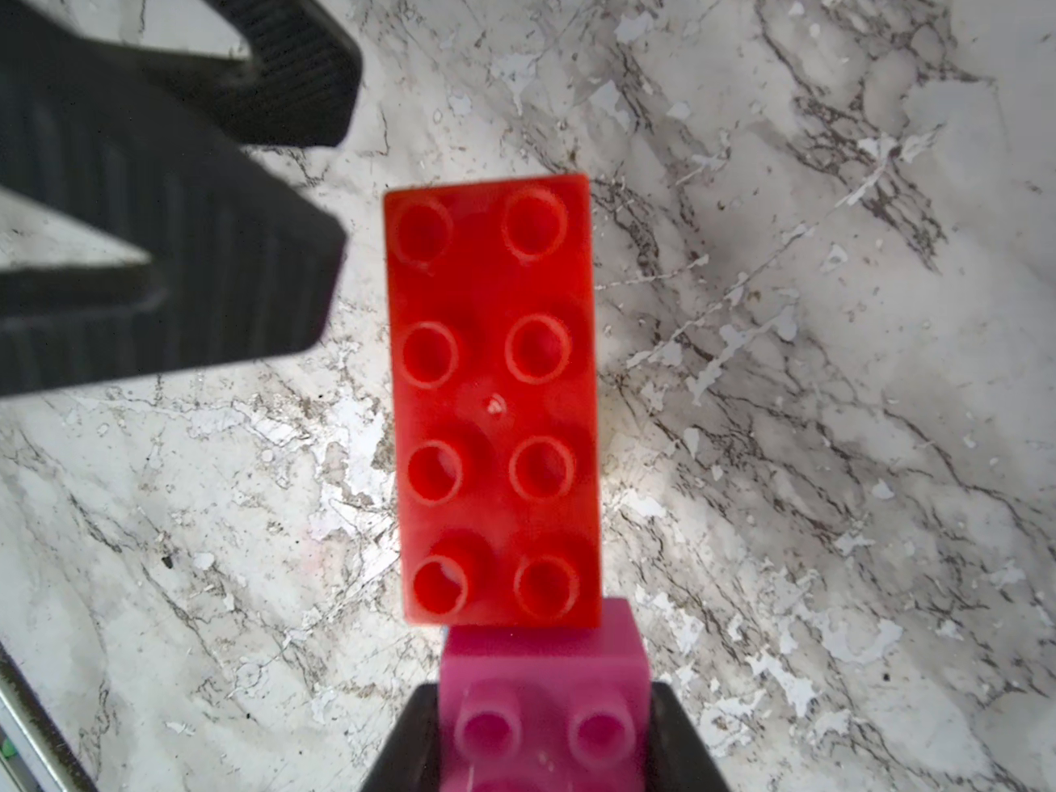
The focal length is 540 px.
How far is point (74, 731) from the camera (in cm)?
22.9
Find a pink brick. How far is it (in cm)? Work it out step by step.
Location: (543, 694)
Opposite edges: (441, 733), (645, 733)
Apparent span = 645 - 441 = 204 px
Actual span ≈ 2.7 cm
Distance from the camera = focal length * actual span / apparent span = 540 * 2.7 / 204 = 7.1 cm
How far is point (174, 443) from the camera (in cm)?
21.5
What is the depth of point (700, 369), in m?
0.190
